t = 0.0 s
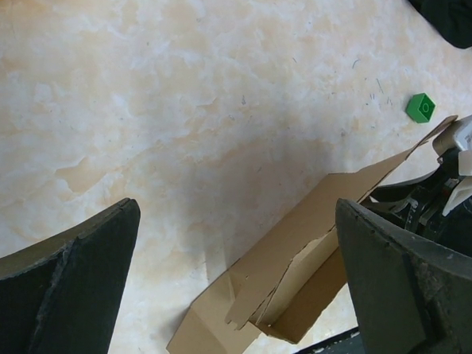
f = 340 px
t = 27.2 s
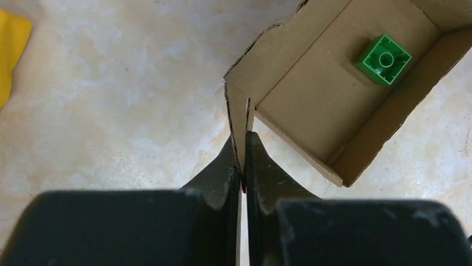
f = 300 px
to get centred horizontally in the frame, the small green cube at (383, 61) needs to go left.
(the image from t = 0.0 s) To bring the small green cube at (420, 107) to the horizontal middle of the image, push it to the left.
